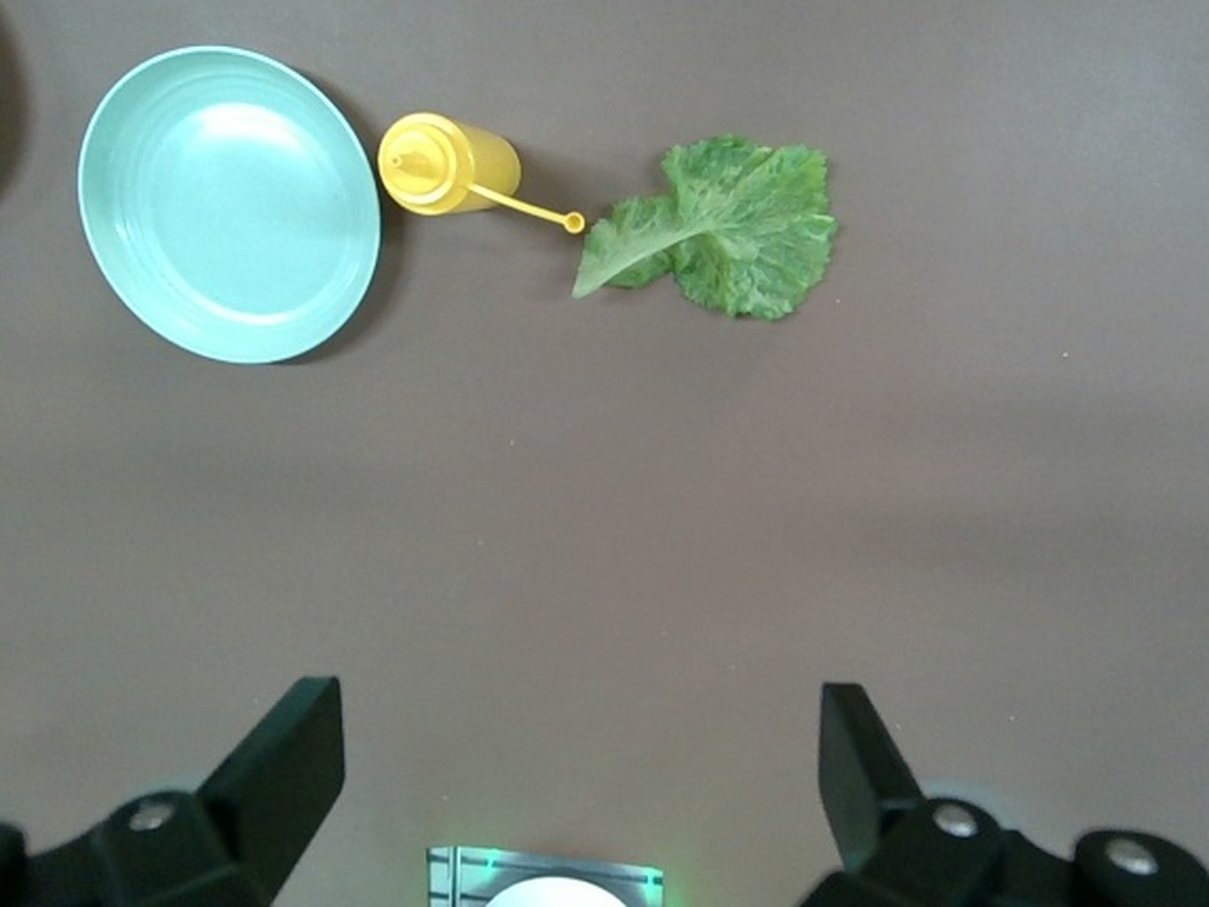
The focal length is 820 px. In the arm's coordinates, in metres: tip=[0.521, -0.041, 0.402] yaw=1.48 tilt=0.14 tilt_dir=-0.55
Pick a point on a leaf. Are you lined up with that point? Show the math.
Leaf: pixel (743, 226)
Going straight down, the gripper lands at: (656, 351)
Gap right in the image ~ 0.057 m
Gap up in the image ~ 0.083 m
Image right, in the arm's axes = (cos(yaw), sin(yaw)) = (cos(1.48), sin(1.48)) = (0.091, 0.996)
Image up, in the arm's axes = (-sin(yaw), cos(yaw)) = (-0.996, 0.091)
Move = gap right * image right + gap up * image up = 0.057 * (0.091, 0.996) + 0.083 * (-0.996, 0.091) = (-0.077, 0.064) m
Goal = tip + move = (0.521, -0.041) + (-0.077, 0.064) = (0.444, 0.023) m
Distance to move = sqrt((-0.077)**2 + 0.064**2) = 0.100 m
Lined up (within 0.02 m)? 0.100 >= 0.02, so no
